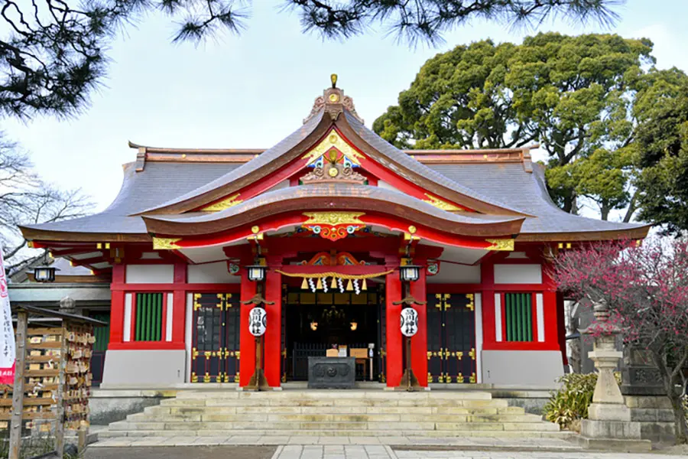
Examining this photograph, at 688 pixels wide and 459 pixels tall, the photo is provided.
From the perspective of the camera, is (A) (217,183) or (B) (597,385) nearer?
(B) (597,385)

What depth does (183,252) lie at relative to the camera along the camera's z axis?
14180mm

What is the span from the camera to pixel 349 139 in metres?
14.6

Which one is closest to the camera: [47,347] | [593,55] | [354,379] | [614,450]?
[47,347]

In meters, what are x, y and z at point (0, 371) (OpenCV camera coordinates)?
(-2.61, 1.08, 5.18)

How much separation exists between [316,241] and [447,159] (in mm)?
6307

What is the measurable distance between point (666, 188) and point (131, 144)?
1476 centimetres

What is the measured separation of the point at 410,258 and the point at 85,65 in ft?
27.7

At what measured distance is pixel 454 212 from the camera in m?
14.8

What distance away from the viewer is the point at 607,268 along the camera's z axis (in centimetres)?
1182

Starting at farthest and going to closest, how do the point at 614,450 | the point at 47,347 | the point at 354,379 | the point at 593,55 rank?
the point at 593,55, the point at 354,379, the point at 614,450, the point at 47,347

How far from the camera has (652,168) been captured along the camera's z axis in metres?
18.9

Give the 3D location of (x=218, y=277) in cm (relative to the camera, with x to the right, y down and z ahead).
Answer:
(-288, 109, 1560)

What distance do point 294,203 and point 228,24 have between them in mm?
6546

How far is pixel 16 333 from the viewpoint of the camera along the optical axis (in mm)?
6781

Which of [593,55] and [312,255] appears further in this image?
[593,55]

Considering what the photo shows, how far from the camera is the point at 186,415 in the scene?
39.9 ft

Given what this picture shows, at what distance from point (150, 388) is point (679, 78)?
865 inches

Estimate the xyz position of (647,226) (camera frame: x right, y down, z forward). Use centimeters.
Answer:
(637, -6, 1428)

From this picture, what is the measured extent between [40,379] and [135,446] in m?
3.03

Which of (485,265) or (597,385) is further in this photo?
(485,265)

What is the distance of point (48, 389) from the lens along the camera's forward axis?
7238 millimetres

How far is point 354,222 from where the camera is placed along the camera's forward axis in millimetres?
13352
